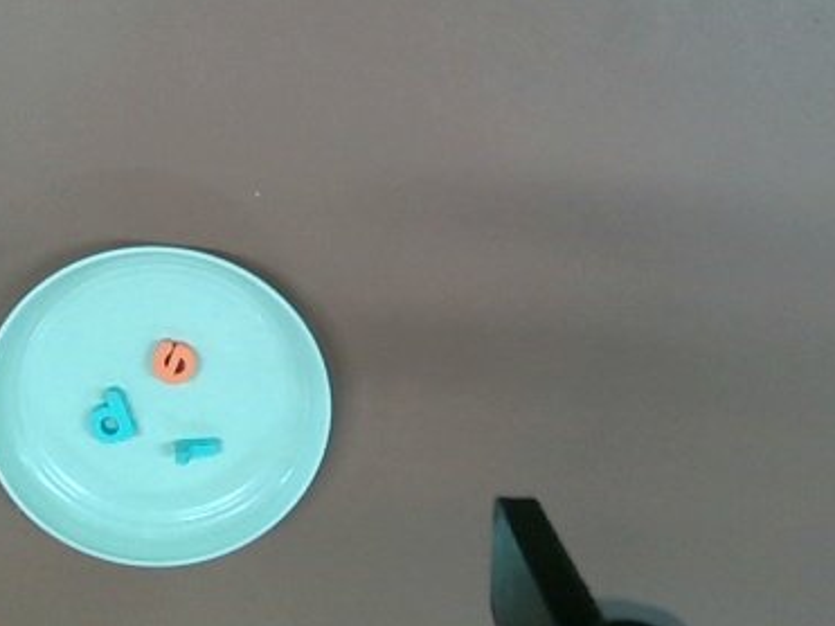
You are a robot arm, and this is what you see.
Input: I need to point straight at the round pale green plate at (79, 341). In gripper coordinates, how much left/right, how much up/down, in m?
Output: 0.114m left, then 0.061m down
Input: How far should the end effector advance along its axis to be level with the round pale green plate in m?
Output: 0.334m
